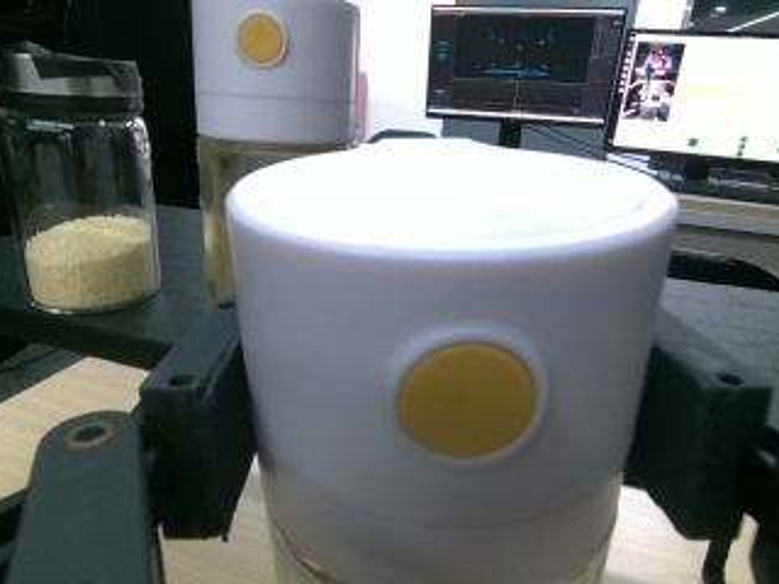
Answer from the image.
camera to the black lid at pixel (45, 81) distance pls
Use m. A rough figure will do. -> Maybe 0.20 m.
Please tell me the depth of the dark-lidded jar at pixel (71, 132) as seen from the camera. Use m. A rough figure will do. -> Somewhere near 0.21 m.
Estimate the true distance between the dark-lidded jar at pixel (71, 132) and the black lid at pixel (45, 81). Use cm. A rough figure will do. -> 2 cm
